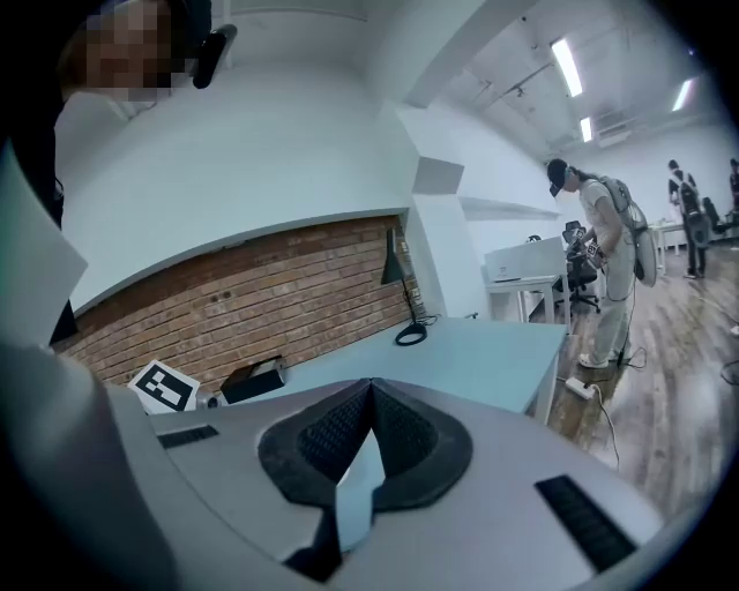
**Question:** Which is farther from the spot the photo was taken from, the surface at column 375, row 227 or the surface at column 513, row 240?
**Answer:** the surface at column 513, row 240

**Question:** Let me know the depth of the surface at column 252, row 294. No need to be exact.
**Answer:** 30 inches

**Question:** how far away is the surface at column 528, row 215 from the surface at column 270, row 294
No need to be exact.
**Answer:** 138 inches

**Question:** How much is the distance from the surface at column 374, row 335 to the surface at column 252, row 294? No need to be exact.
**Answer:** 27 inches

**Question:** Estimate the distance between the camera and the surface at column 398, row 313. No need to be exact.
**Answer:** 42 inches

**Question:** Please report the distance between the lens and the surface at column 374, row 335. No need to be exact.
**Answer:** 38 inches

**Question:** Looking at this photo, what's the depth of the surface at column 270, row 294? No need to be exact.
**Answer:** 31 inches

